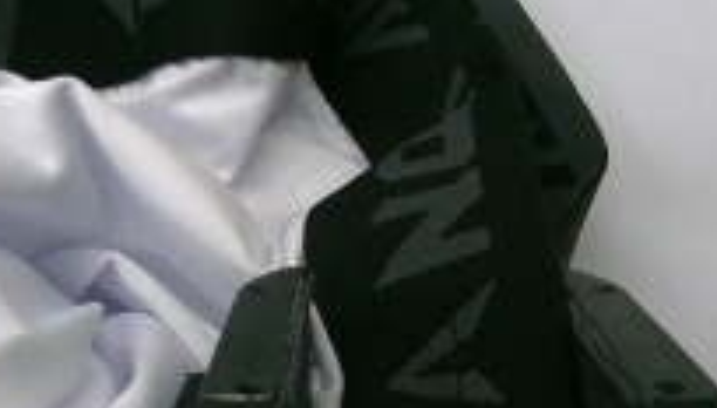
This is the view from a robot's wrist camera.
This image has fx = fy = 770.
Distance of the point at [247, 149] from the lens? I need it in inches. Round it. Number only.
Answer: 7
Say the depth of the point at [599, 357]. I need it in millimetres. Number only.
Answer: 80
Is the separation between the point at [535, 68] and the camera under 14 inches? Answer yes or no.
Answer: yes
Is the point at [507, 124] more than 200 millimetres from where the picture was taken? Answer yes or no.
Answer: no
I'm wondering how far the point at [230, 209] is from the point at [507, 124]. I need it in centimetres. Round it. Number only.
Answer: 5
